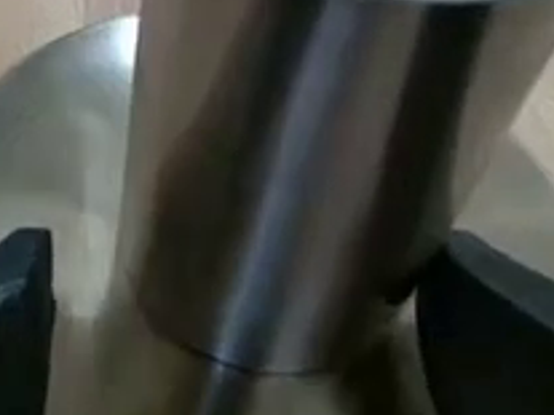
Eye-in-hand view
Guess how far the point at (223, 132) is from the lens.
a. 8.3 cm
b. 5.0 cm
a
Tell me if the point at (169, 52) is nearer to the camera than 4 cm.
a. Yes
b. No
b
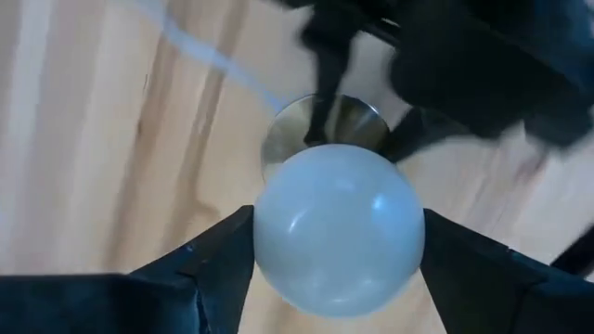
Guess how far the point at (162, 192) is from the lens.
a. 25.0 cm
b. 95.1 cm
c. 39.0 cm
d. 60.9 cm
a
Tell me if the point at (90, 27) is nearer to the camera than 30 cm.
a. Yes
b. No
a
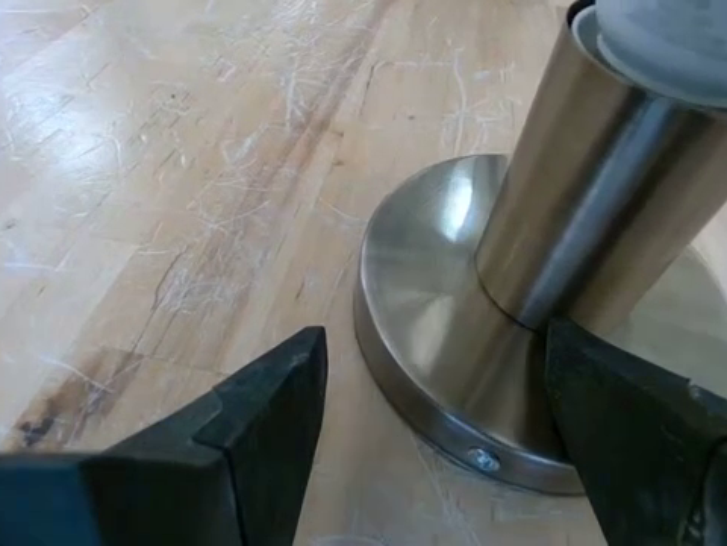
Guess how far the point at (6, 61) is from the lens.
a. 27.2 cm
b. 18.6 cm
b
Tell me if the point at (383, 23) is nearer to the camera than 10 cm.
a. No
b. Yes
a
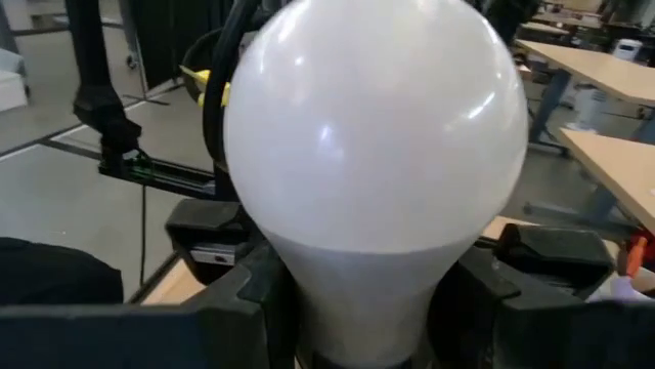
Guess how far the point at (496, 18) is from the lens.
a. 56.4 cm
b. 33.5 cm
b
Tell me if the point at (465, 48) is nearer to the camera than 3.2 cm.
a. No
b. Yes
a
